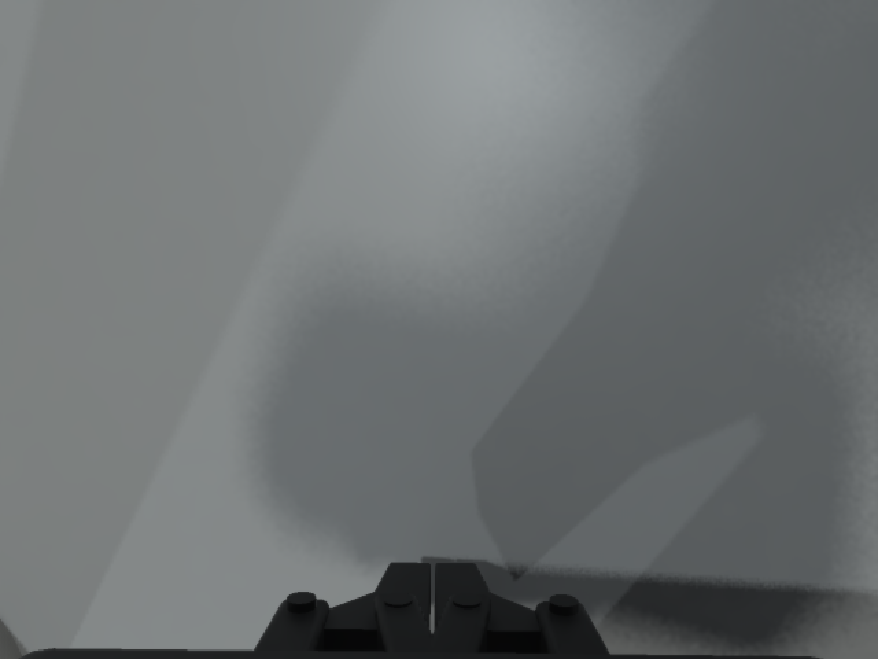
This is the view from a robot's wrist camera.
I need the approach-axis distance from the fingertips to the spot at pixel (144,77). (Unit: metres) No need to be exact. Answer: 0.02 metres
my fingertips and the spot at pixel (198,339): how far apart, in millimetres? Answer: 73 millimetres
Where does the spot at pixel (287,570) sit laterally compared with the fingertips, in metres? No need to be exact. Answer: left 0.03 metres
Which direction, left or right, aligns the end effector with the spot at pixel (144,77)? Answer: left
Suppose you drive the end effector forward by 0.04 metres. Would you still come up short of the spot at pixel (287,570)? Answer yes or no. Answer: no
